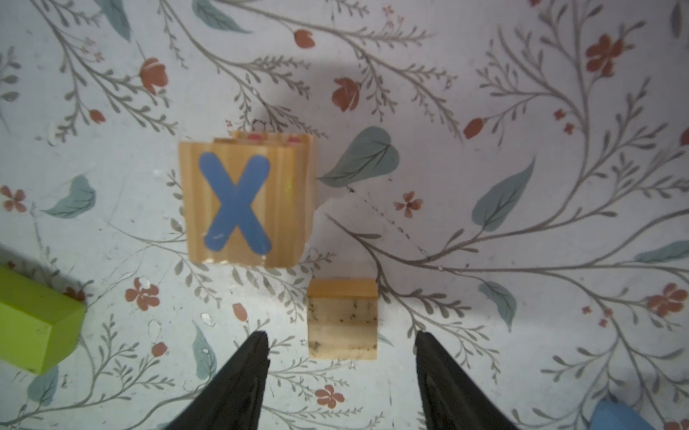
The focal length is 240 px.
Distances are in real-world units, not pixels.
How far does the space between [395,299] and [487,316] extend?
4.4 centimetres

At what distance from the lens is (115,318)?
0.120 m

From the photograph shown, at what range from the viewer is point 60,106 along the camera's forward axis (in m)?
0.100

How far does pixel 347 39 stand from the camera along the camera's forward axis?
0.091 metres

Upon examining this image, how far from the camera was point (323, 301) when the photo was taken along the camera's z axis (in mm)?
98

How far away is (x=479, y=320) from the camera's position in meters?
0.114

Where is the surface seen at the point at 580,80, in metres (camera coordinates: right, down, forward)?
(0.091, -0.046, 0.092)

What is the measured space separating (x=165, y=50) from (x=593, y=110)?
169 mm

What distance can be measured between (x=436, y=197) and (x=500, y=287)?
1.98 inches

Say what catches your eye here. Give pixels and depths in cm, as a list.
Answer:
- wood block tower (246, 201): 6.1 cm
- small plain cube (341, 320): 9.9 cm

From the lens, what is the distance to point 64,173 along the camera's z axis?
106 mm

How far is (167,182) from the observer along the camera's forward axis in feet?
0.346

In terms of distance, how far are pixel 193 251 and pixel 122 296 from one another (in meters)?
0.091

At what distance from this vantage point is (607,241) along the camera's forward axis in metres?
0.104

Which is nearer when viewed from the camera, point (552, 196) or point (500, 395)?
point (552, 196)

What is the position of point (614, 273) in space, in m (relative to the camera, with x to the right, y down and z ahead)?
(0.121, 0.027, 0.107)

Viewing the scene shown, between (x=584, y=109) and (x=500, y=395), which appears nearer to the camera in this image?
(x=584, y=109)
